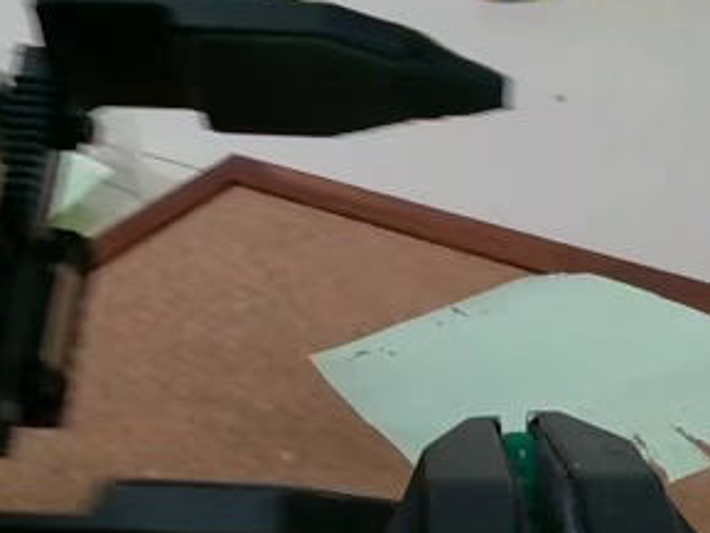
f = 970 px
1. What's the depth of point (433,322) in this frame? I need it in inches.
Its depth is about 11.6 in.
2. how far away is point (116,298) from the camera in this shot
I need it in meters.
Looks like 0.333 m.
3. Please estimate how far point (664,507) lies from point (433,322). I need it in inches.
roughly 8.7 in
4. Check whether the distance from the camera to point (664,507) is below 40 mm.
no
